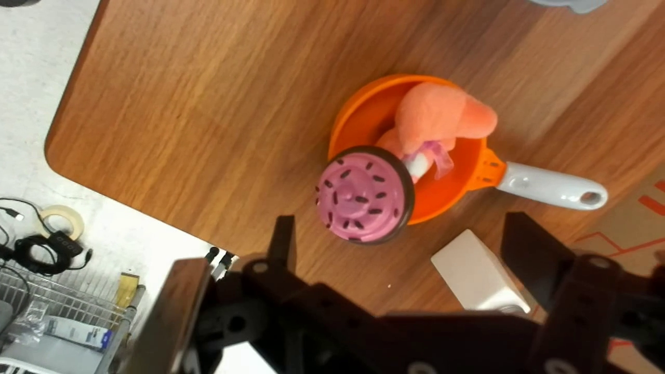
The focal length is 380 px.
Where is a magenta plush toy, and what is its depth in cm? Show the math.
Pixel: (358, 195)
Edges: (365, 146), (365, 244)
Size in pixels = 244 - 146 = 98 px
True size ≈ 4.6 cm
Depth = focal length × true size / size in pixels = 380 × 4.6 / 98 = 17.8 cm
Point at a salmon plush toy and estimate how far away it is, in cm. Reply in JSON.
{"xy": [432, 117], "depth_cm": 18.1}
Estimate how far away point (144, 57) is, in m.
0.201
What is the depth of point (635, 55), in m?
0.224
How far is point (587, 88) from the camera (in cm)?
23.1
